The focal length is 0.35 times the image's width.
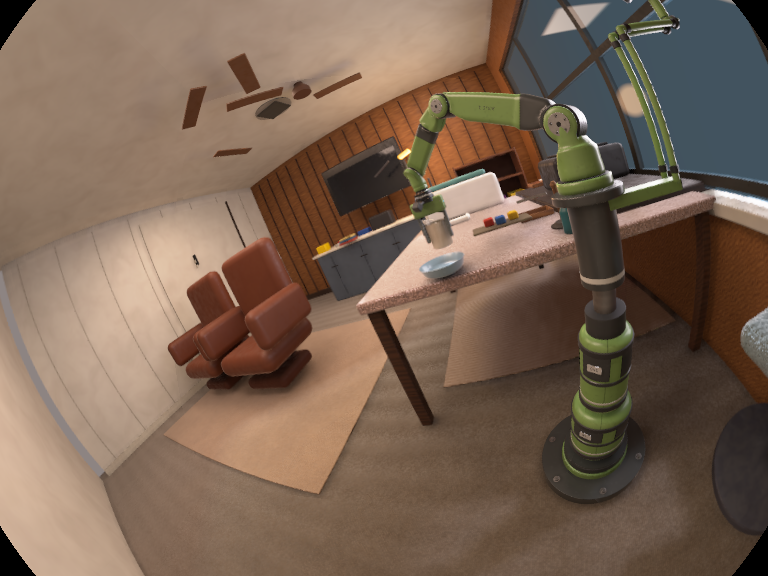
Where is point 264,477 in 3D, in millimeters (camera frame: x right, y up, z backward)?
(-695, -1102, -1209)

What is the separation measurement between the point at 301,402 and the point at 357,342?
0.834 metres

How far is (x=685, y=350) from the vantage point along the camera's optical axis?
71.2 cm

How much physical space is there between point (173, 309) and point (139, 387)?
1212 mm

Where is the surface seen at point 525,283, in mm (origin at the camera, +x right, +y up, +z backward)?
(1252, 40, -2188)

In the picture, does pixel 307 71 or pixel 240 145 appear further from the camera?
pixel 240 145

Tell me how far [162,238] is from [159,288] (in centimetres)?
75.1

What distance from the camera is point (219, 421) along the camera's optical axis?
6.554ft

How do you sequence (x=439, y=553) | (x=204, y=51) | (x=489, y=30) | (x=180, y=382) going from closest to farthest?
(x=439, y=553) → (x=204, y=51) → (x=489, y=30) → (x=180, y=382)

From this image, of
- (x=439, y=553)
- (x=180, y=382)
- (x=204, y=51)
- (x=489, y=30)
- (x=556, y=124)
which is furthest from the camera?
(x=180, y=382)

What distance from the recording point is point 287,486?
3.656 ft

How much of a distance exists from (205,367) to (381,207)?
11.448 feet

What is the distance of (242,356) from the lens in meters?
2.007

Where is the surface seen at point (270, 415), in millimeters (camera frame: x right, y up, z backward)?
(-891, -1001, -1852)

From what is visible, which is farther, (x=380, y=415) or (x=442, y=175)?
(x=442, y=175)

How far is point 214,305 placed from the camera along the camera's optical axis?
2.678 metres

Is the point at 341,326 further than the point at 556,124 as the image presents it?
Yes

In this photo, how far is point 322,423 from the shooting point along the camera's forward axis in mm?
1563

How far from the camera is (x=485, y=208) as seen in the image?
2090 mm

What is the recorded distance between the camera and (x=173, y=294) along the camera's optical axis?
119.70 inches

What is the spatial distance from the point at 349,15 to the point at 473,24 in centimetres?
149.4

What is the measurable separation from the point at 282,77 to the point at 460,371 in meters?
2.929

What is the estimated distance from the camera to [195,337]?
212.5cm
